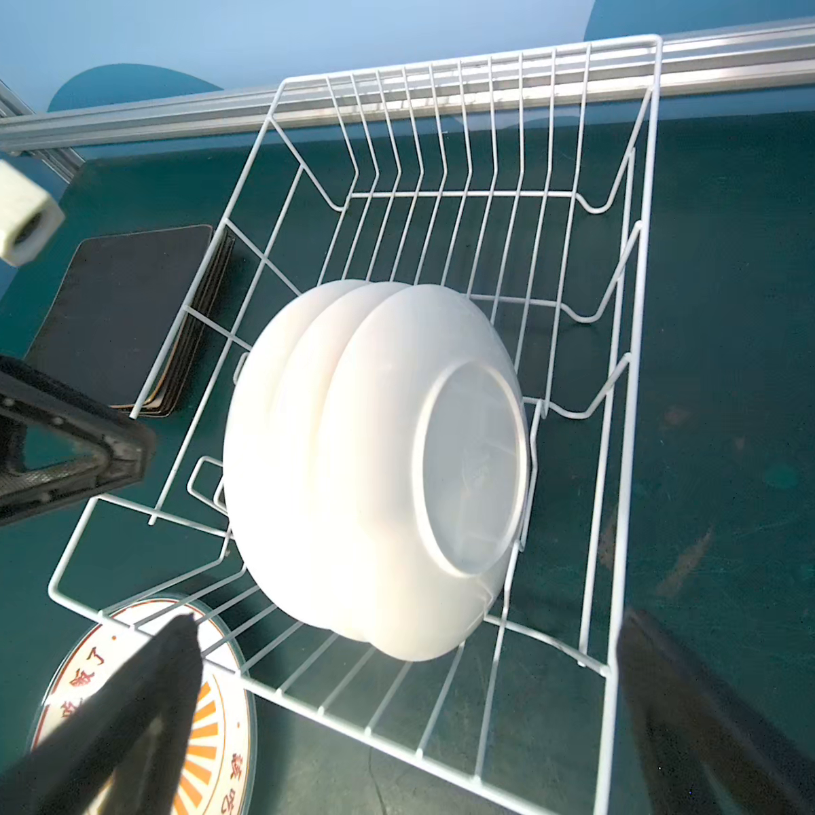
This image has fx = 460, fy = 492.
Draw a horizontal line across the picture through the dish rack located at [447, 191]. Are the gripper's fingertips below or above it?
below
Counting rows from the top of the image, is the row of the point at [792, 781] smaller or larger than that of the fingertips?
larger
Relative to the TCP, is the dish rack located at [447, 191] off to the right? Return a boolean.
true
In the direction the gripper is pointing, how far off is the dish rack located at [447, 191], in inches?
17 inches
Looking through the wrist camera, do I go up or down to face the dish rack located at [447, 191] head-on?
up
